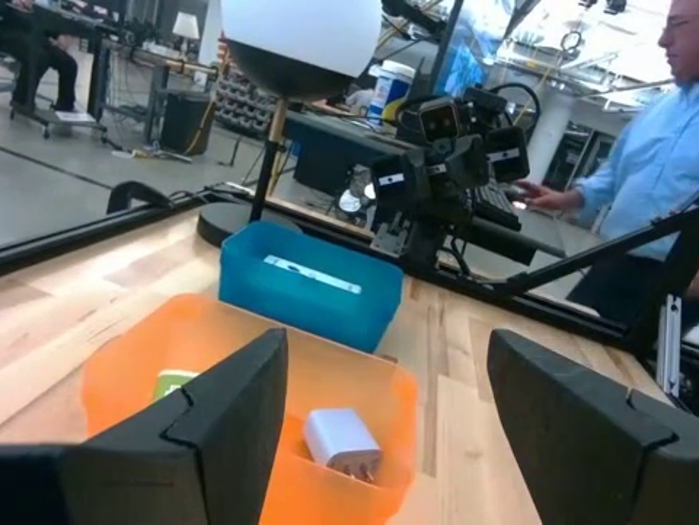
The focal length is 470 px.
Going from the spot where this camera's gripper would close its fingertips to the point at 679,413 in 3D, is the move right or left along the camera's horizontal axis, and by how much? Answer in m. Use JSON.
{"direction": "right", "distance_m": 0.037}

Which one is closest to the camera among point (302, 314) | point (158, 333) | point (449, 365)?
point (158, 333)

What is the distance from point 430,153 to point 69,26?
369.0cm

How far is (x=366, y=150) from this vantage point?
1.09m

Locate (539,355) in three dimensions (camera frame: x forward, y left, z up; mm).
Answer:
(89, -36, -17)

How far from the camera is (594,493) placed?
0.07 metres

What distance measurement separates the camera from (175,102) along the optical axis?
3.45 meters

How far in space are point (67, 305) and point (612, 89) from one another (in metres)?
3.84

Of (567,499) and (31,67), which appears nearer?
(567,499)

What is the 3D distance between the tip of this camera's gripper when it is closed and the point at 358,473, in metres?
0.21

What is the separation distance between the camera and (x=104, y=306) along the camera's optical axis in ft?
1.34

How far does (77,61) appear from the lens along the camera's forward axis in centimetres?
341.7

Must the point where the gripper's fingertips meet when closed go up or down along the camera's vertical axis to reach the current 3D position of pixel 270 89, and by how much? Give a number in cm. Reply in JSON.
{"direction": "up", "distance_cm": 22.9}

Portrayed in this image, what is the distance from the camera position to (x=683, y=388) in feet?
2.25

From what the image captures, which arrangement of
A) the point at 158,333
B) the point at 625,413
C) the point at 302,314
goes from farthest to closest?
the point at 302,314, the point at 158,333, the point at 625,413

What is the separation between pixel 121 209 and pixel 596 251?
67.1cm

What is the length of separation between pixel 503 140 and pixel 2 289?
510 mm

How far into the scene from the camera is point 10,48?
3.17 m

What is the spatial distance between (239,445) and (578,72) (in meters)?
3.92

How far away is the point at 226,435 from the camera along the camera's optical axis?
0.215 feet

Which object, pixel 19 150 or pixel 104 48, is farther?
pixel 104 48

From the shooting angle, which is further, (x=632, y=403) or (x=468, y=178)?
(x=468, y=178)

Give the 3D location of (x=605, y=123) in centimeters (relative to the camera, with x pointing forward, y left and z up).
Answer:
(341.2, -185.1, 100.8)

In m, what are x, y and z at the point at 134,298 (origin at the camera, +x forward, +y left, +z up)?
(0.436, 0.200, -0.033)

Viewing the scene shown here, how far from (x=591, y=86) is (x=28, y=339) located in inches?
150.74

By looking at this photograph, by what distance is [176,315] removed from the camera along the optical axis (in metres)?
0.33

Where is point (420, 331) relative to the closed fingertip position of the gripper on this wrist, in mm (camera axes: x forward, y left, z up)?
(435, -71, -60)
